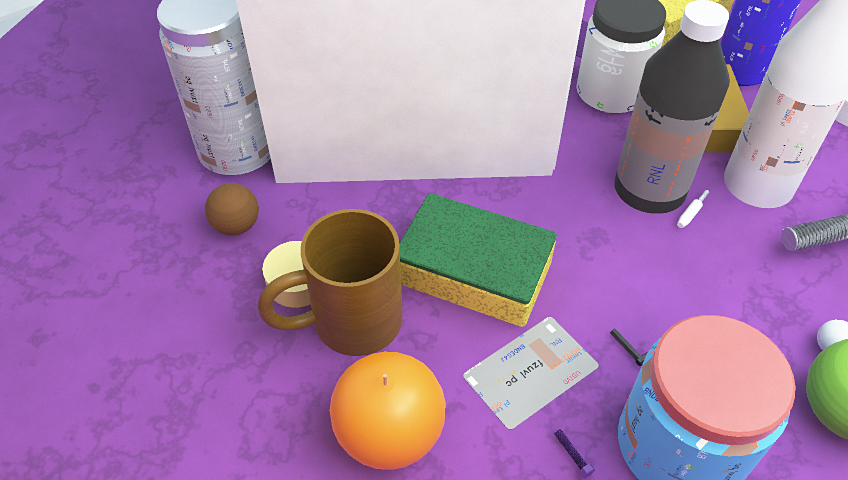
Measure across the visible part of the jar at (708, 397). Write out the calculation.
True size ≈ 9.6 cm
Edge pixels: (628, 397), (794, 397)
Size in pixels = 794 - 628 = 166 px
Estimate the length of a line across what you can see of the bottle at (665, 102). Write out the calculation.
True size ≈ 5.9 cm
Edge pixels: (638, 93), (715, 119)
Size in pixels = √((715 - 638)² + (119 - 93)²) = 81 px
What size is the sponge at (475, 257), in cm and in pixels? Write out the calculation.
True size ≈ 11.1 cm
Edge pixels: (405, 233), (543, 281)
Size in pixels = √((543 - 405)² + (281 - 233)²) = 146 px
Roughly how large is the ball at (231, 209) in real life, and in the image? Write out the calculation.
True size ≈ 4.1 cm
Edge pixels: (205, 209), (258, 209)
Size in pixels = 258 - 205 = 53 px
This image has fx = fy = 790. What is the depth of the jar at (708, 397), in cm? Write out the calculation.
Depth = focal length · true size / size in pixels = 790 · 9.6 / 166 = 45.7 cm
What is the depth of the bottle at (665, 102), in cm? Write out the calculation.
Depth = focal length · true size / size in pixels = 790 · 5.9 / 81 = 57.5 cm
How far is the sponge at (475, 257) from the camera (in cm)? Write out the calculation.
Depth = focal length · true size / size in pixels = 790 · 11.1 / 146 = 60.1 cm
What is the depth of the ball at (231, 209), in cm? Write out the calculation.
Depth = focal length · true size / size in pixels = 790 · 4.1 / 53 = 61.1 cm
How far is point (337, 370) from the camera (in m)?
0.575
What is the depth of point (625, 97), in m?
0.722
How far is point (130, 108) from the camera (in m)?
0.752
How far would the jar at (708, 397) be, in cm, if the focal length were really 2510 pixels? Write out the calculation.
Depth = focal length · true size / size in pixels = 2510 · 9.6 / 166 = 145.2 cm
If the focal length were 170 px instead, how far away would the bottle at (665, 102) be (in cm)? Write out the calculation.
Depth = focal length · true size / size in pixels = 170 · 5.9 / 81 = 12.4 cm
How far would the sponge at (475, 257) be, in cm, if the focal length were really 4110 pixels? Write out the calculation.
Depth = focal length · true size / size in pixels = 4110 · 11.1 / 146 = 312.5 cm
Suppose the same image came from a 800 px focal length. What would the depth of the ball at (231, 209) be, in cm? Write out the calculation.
Depth = focal length · true size / size in pixels = 800 · 4.1 / 53 = 61.9 cm
